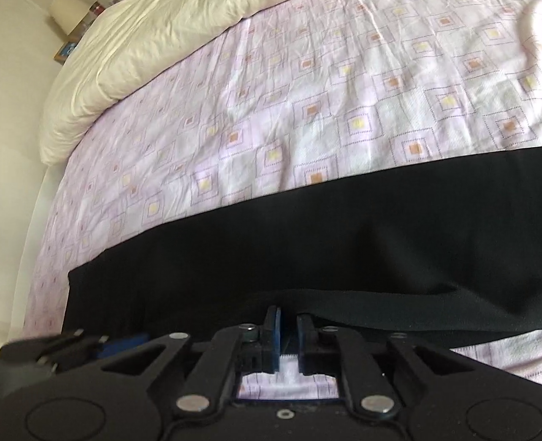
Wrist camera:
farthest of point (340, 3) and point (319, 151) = point (340, 3)
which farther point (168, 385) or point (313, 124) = point (313, 124)
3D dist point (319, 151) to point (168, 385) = 8in
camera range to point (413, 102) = 8in
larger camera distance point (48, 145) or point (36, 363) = point (48, 145)
